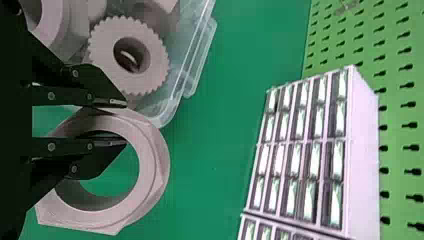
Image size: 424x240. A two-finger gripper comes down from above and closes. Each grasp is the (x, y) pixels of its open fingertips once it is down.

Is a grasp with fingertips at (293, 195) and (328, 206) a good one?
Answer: Yes

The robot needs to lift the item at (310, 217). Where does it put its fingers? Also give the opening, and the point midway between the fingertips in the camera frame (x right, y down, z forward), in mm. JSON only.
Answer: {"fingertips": [[299, 194], [321, 197]], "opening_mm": 44, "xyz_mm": [179, 136, 395]}

